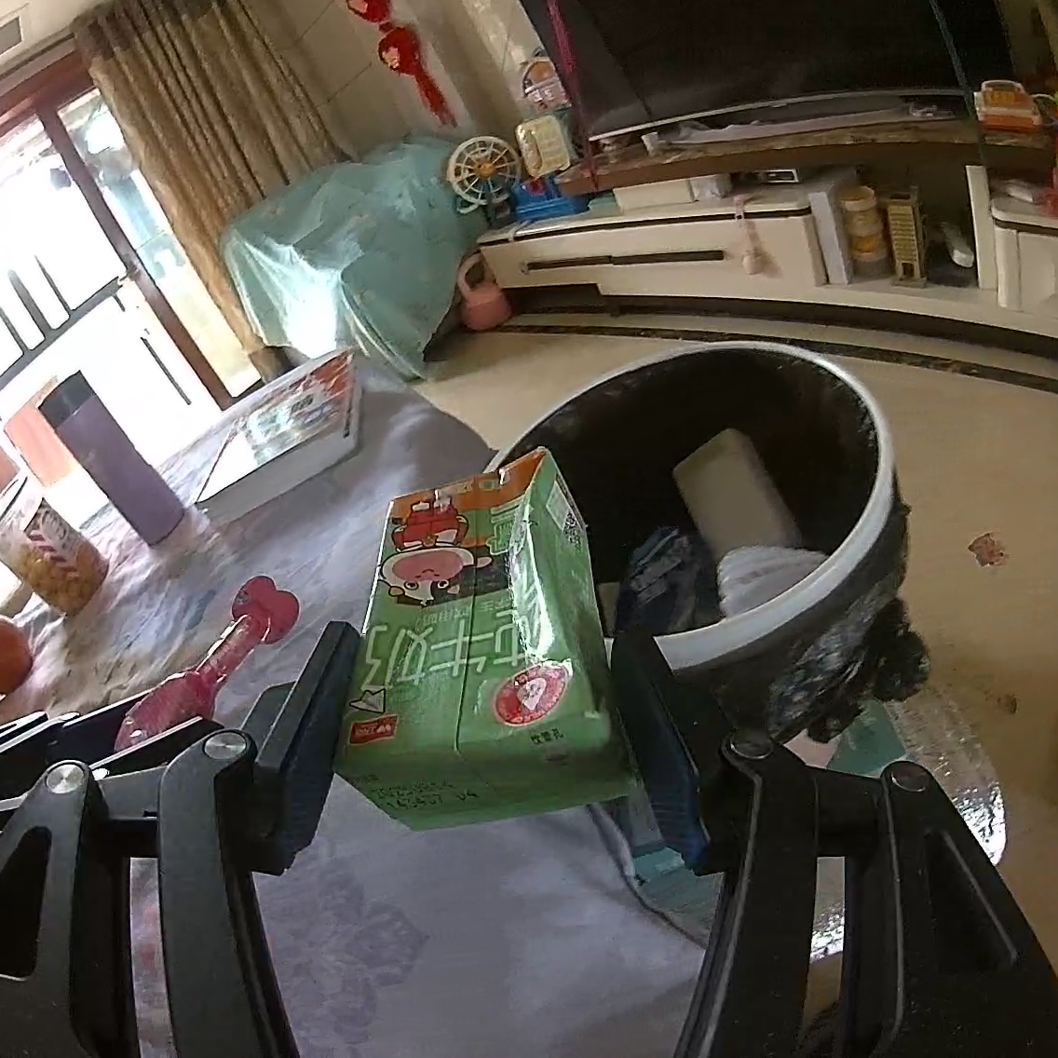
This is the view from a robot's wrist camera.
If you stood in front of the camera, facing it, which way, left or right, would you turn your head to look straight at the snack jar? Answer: Right.
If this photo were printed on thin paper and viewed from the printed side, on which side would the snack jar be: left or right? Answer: Left.
